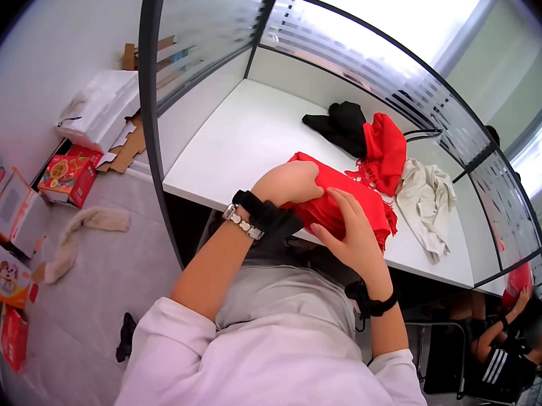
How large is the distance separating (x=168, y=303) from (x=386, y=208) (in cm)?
48.6

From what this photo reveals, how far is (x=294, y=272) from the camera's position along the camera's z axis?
1.361 ft

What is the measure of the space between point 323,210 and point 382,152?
0.313 metres

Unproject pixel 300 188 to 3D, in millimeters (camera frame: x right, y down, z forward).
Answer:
(40, -20, 282)

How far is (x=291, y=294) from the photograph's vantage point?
360mm

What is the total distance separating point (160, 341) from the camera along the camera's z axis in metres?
0.197

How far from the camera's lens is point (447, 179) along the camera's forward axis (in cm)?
57.9

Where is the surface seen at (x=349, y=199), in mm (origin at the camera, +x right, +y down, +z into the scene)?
(130, -7, 341)

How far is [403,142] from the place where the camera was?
0.521 meters

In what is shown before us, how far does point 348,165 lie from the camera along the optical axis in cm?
54.0

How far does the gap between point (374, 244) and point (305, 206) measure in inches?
5.29

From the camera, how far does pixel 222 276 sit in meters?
0.258

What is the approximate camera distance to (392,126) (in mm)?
520

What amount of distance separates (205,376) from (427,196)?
0.752m

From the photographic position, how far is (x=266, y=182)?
0.277m

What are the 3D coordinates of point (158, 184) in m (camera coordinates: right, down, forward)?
(-0.200, -0.036, 0.342)
